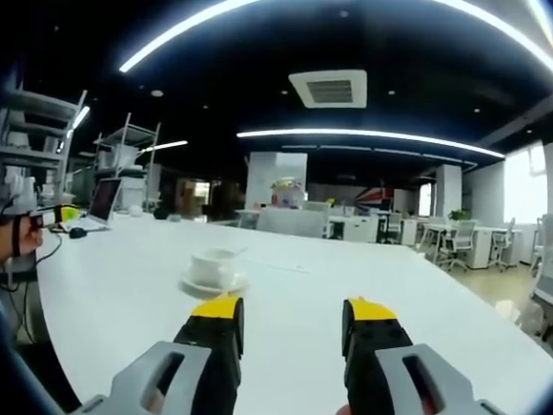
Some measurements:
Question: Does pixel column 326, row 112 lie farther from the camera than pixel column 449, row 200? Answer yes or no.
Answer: No.

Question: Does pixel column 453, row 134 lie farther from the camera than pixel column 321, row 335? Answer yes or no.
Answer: Yes.

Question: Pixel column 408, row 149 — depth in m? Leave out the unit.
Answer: 4.10

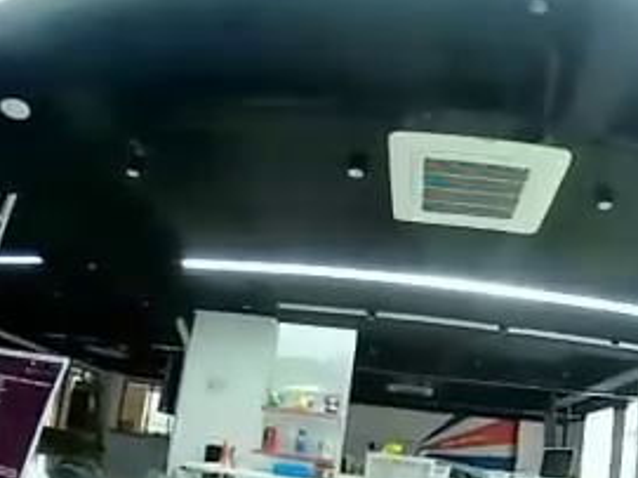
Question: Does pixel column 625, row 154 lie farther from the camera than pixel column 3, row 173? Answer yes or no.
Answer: No.

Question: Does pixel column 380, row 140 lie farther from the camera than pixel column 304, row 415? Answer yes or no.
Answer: No.

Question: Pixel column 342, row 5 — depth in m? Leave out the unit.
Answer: 2.00

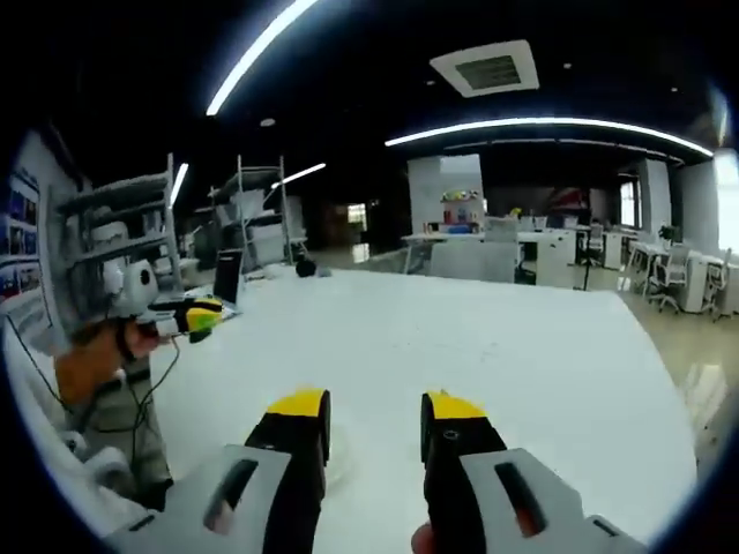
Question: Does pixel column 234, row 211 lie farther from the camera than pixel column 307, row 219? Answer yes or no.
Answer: No.

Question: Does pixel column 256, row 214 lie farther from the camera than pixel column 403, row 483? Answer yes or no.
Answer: Yes.

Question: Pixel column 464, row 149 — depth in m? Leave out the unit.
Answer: 4.45

